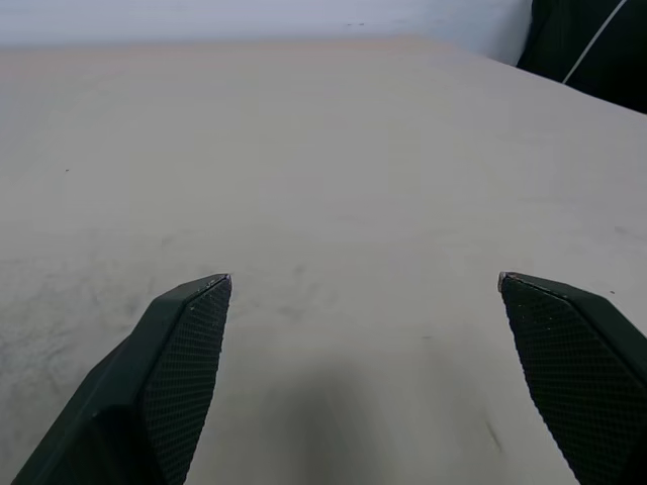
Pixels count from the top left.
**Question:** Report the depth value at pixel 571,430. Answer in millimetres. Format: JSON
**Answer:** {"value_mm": 76}

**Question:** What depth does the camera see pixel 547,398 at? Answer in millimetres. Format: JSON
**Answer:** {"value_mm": 84}

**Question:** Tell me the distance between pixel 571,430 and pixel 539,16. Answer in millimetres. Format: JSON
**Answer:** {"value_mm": 962}

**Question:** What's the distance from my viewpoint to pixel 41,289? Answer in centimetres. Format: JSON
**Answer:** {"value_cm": 17.7}

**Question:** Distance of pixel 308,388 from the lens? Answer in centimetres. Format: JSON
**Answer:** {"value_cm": 14.0}

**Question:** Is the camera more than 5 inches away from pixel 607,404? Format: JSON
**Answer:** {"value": false}

